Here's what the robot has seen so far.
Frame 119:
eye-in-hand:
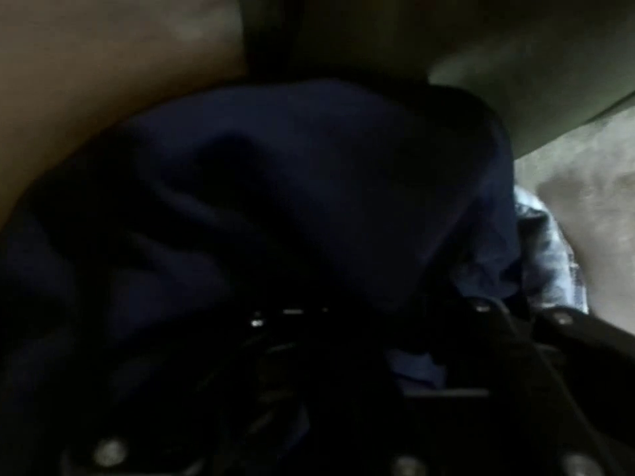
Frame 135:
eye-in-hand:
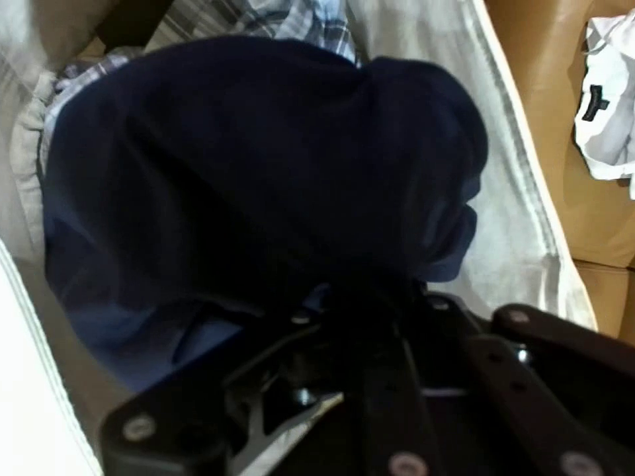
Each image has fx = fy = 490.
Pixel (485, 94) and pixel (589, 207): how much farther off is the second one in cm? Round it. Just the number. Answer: 61
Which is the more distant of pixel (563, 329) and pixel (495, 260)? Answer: pixel (495, 260)
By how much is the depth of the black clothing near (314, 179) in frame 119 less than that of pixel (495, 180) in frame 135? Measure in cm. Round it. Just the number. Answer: 14
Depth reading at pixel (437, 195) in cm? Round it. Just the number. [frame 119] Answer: 13
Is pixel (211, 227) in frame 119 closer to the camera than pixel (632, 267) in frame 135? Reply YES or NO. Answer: YES
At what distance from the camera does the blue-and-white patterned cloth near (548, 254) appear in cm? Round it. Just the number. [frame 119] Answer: 18
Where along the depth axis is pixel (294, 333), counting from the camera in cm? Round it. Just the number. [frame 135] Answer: 11
